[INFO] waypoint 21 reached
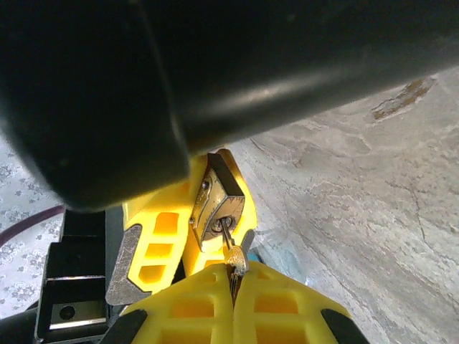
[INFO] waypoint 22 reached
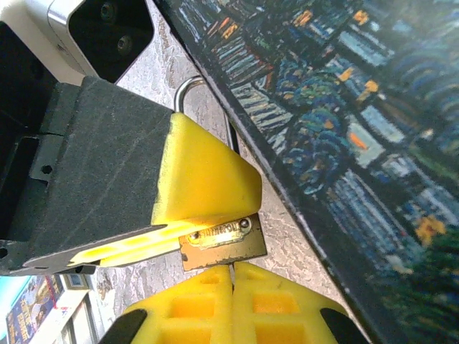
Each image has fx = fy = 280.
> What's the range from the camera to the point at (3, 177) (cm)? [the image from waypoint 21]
64.2 centimeters
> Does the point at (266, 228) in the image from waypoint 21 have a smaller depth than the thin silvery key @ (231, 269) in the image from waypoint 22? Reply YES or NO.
NO
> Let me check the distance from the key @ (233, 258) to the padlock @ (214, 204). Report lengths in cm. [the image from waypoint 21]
2.0 centimeters
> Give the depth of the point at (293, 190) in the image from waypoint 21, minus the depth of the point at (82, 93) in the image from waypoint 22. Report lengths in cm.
9.5 centimeters
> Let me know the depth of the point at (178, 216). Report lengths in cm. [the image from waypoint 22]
7.6 centimeters
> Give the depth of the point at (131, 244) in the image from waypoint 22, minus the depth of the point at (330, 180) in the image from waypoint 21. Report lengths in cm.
-5.2 centimeters
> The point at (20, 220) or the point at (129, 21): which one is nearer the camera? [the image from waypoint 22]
the point at (20, 220)
